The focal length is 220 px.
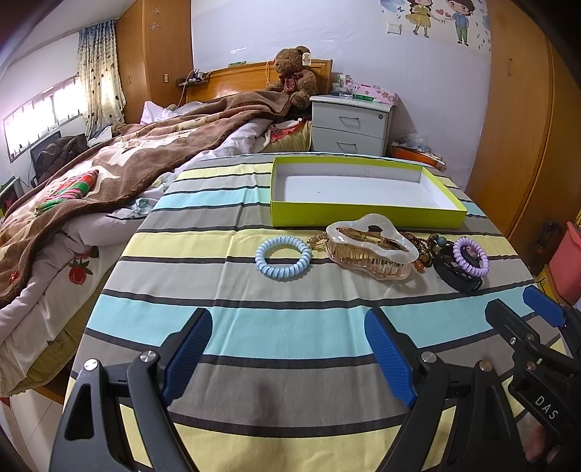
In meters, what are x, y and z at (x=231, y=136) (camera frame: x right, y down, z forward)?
(-0.205, -0.417, 0.728)

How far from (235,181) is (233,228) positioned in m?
0.131

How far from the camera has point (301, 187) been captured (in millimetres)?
327

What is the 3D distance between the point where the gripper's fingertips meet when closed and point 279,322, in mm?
47

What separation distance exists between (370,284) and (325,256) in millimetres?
53

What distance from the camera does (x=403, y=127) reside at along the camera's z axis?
1154 mm

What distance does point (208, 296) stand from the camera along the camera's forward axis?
0.617ft

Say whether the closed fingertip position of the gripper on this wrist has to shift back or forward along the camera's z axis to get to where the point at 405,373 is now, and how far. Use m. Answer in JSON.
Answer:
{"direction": "back", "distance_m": 0.065}

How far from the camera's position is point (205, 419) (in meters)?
0.110

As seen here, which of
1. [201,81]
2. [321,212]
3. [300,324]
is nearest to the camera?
[300,324]

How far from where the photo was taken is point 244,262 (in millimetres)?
219

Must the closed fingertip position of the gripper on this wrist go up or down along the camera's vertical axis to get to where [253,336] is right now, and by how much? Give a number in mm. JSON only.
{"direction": "down", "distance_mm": 32}

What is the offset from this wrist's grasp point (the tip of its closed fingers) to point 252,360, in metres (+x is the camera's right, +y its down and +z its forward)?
(-0.025, 0.045, 0.016)

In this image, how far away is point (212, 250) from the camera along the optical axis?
232 mm

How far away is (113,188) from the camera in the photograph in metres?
0.483

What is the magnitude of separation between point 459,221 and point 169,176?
0.653m

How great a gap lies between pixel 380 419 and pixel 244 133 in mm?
883

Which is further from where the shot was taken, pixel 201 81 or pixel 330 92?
pixel 201 81

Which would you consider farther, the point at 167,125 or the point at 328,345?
the point at 167,125

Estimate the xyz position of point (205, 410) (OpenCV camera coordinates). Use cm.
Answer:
(-5.5, 10.9, 11.5)

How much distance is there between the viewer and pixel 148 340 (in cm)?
15.1

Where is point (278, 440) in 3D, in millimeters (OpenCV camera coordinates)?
(-5, 120, 103)

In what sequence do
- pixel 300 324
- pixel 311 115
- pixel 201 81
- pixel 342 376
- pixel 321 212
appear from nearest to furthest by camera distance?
pixel 342 376 < pixel 300 324 < pixel 321 212 < pixel 311 115 < pixel 201 81

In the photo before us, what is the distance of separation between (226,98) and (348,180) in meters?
1.208

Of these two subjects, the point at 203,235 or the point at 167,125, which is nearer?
the point at 203,235

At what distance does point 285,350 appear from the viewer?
0.153 m
